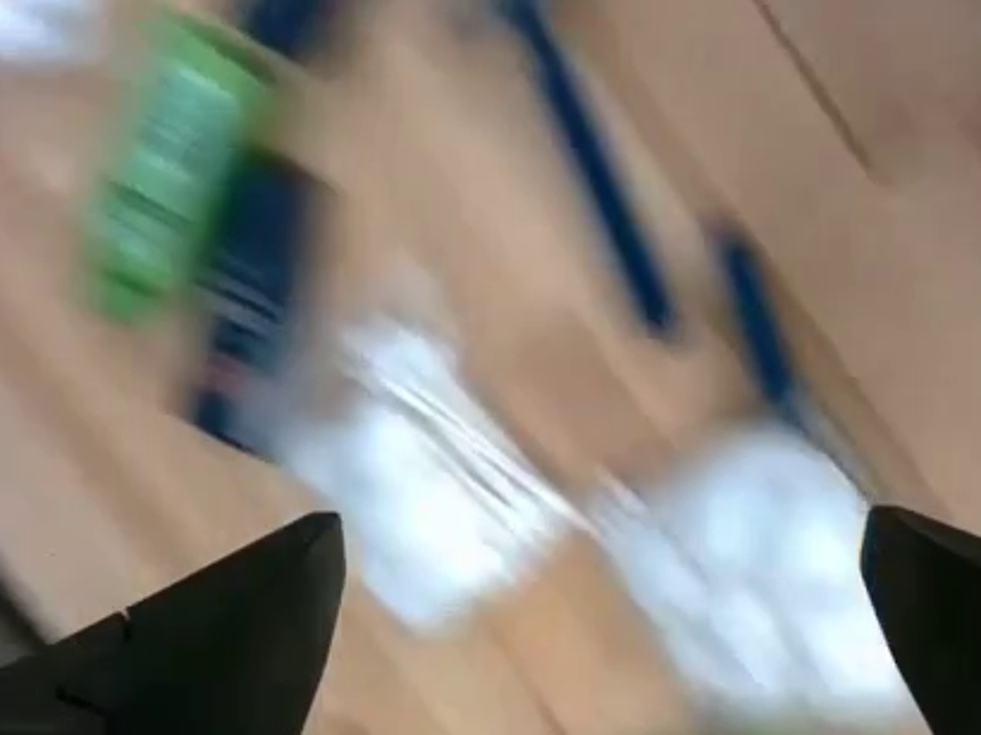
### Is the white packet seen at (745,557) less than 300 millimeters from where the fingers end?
Yes

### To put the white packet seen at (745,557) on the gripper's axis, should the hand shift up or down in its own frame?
down

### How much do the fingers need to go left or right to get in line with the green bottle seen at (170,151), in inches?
left 4.8

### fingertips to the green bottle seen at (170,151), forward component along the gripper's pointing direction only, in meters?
0.143

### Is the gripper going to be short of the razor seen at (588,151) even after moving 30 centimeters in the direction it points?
No

